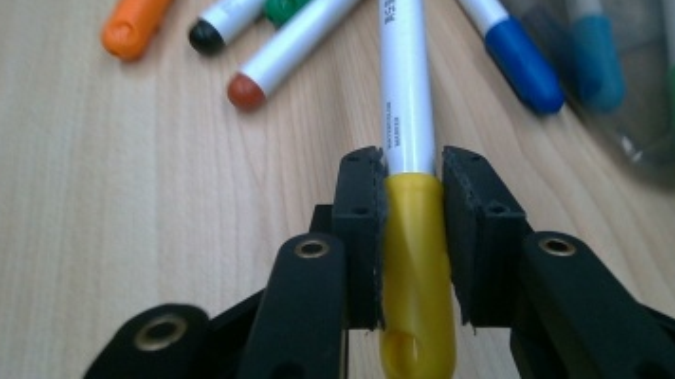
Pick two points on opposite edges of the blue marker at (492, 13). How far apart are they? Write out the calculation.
True size ≈ 1.5 cm
Edges: (476, 26), (504, 6)
Size in the image = √((504 - 476)² + (26 - 6)²) = 34 px
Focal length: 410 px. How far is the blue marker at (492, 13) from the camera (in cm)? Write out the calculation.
Depth = focal length × true size / size in the image = 410 × 1.5 / 34 = 18.1 cm
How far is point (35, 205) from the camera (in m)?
0.149
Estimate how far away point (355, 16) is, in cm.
20.2
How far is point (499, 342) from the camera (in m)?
0.138
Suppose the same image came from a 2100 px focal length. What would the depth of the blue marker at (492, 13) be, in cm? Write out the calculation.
Depth = focal length × true size / size in the image = 2100 × 1.5 / 34 = 92.6 cm
